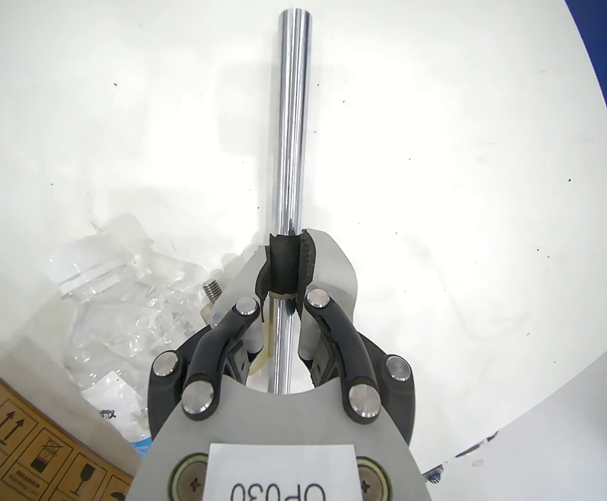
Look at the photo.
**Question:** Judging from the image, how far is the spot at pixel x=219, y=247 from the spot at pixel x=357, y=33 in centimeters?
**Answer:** 13.7

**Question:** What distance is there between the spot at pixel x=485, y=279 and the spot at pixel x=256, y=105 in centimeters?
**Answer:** 18.4

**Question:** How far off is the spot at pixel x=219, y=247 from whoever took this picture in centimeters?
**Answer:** 13.7

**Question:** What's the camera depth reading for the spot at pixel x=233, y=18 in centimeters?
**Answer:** 10.5

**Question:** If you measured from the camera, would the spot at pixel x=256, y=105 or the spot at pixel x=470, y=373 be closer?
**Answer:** spot at pixel x=256, y=105

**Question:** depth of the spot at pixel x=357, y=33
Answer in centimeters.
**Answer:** 10.8

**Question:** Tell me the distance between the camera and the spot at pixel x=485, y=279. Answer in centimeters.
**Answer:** 14.7

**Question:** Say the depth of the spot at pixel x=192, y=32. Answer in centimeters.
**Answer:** 10.6

